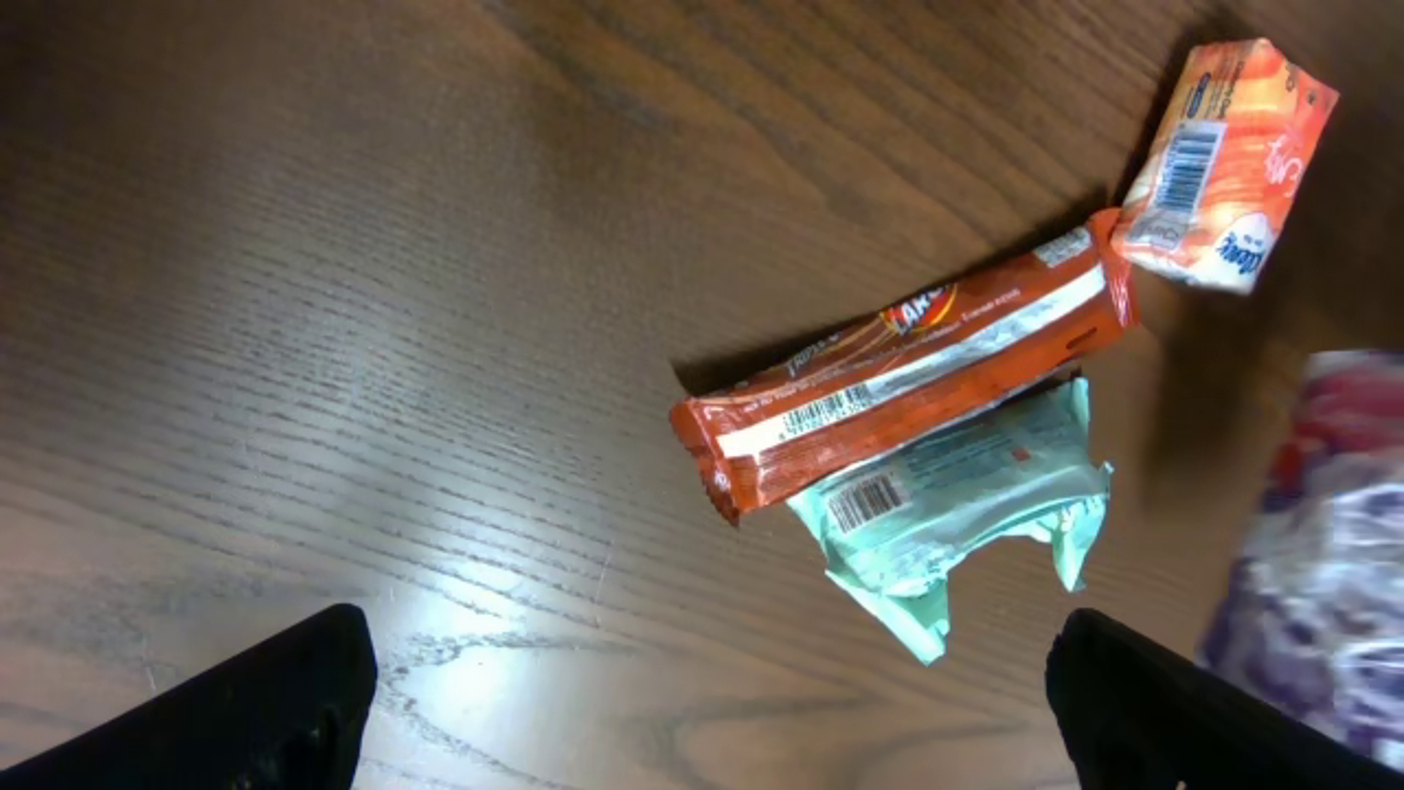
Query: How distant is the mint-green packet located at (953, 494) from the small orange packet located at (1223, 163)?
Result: 13.9 centimetres
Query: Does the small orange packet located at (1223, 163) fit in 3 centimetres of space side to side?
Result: no
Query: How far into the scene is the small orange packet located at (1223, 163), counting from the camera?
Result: 23.0 centimetres
